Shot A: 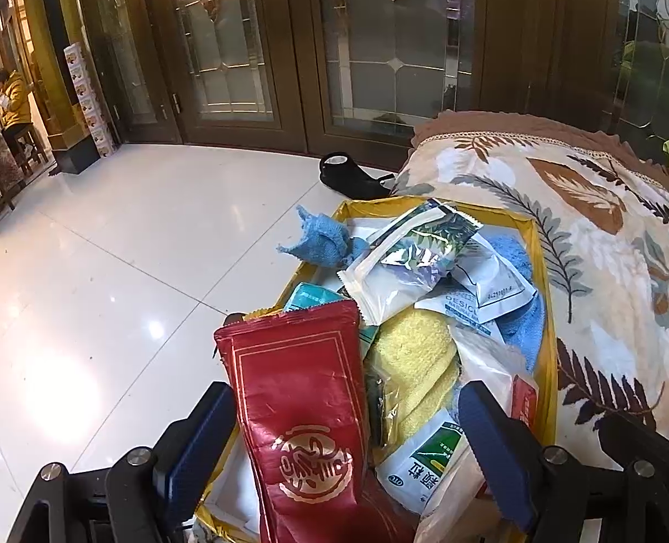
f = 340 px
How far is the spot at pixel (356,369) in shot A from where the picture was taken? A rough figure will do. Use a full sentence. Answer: The z-distance from the camera to the spot at pixel (356,369) in shot A is 17 cm.
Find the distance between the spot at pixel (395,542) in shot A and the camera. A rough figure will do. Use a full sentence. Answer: The z-distance from the camera to the spot at pixel (395,542) in shot A is 12 cm.
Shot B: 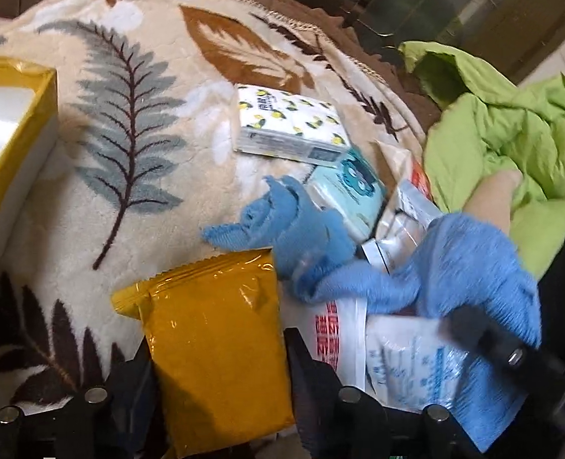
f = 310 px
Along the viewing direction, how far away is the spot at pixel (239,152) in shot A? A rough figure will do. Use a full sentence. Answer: The range from the camera to the spot at pixel (239,152) in shot A is 152 cm.
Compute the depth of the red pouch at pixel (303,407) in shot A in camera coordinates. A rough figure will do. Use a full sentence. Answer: The red pouch at pixel (303,407) in shot A is at a depth of 15 cm.
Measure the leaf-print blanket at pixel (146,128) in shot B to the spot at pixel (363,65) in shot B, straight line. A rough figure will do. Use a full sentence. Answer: As the crow flies, the leaf-print blanket at pixel (146,128) in shot B to the spot at pixel (363,65) in shot B is 33 cm.
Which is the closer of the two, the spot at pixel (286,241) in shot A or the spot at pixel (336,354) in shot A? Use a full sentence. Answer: Of the spot at pixel (286,241) in shot A and the spot at pixel (336,354) in shot A, nearest the camera position is the spot at pixel (336,354) in shot A.
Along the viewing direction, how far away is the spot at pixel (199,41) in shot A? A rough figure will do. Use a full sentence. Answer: The scene depth at the spot at pixel (199,41) in shot A is 122 cm.
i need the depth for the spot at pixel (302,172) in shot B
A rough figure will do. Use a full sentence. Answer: The range from the camera to the spot at pixel (302,172) in shot B is 20 cm.
